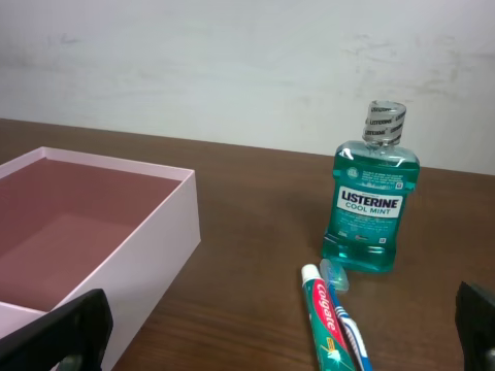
Along the viewing direction, how far away is the toothpaste tube, in cm? No need to be exact. Write numbers in words. -> twenty-six centimetres
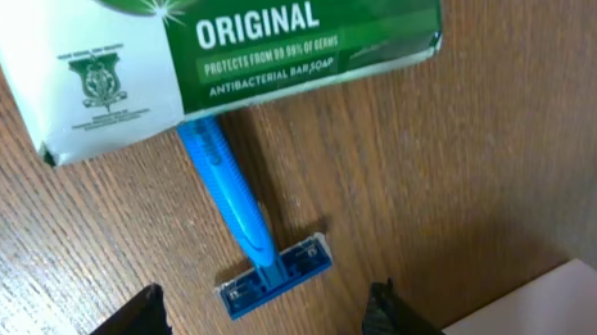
Along the viewing direction, how far away is the blue razor, in cm? No need to be exact. Write numbers in words. -> fourteen centimetres
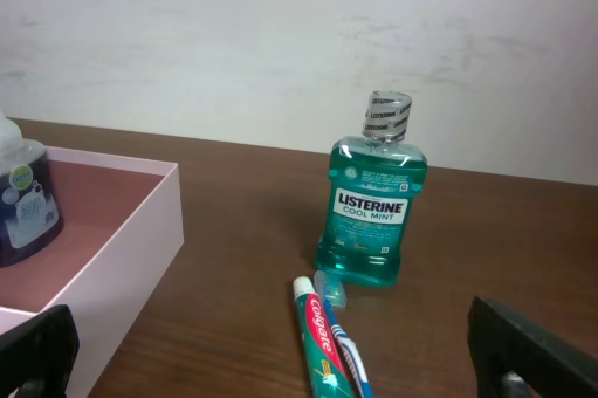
Along the viewing direction, how far away is the toothpaste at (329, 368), in cm? No need to be exact. Write numbers in words. -> twenty-six centimetres
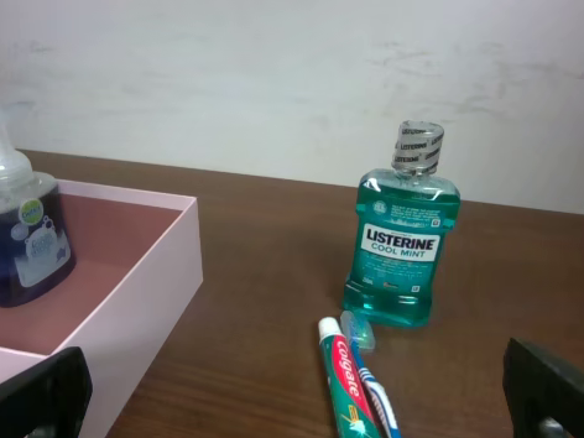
Along the viewing direction, how far away is the toothpaste tube, in cm? No need to be exact. Write numbers in words. -> twenty-seven centimetres
